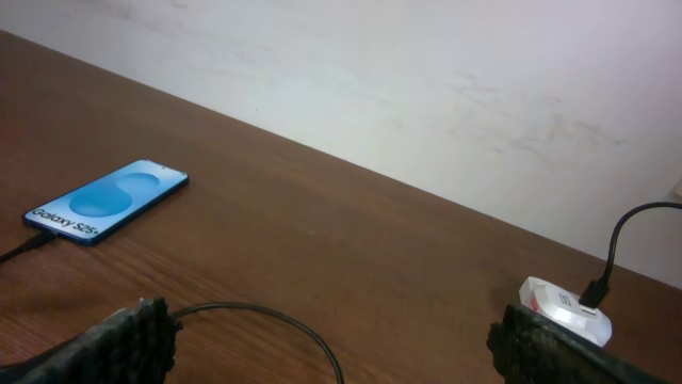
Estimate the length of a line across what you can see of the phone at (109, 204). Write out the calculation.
Real size ≈ 15.4 cm
Opposite edges: (53, 231), (181, 172)
Apparent size = sqrt((181 - 53)^2 + (231 - 172)^2) = 141 px
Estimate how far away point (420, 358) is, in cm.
30.6
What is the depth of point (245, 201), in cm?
45.0
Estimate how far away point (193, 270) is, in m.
0.326
